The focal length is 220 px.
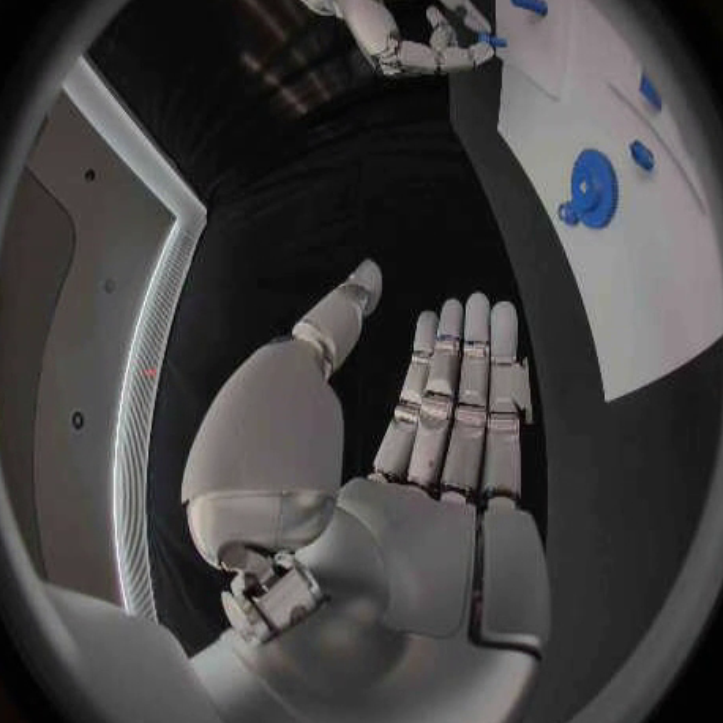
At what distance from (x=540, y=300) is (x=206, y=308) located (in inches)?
57.32

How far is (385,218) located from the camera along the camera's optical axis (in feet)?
2.702

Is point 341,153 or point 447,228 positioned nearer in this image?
point 447,228

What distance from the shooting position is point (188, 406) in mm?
965

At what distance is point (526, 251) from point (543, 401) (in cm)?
18.8

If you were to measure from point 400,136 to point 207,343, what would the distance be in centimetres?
138.0

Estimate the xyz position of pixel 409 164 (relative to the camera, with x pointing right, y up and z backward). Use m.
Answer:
(0.230, 0.748, -0.854)

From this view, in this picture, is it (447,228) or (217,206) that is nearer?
(447,228)

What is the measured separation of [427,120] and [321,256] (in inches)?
35.22

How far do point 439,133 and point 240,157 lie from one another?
1264 mm

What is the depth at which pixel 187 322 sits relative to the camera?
112.4 cm

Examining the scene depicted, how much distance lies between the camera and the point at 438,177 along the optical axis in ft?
2.598

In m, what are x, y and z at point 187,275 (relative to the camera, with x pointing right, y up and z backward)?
(-1.299, 0.509, -1.254)

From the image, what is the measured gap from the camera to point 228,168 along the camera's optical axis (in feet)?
3.671

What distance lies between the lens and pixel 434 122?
2.851 ft

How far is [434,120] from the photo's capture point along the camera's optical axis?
0.873 m

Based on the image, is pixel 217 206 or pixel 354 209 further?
pixel 217 206

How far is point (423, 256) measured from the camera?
2.415 feet

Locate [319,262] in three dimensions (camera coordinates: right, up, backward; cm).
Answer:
(-17.8, 33.5, -87.4)

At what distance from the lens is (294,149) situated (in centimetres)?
112.3

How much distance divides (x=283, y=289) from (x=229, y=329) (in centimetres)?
34.4
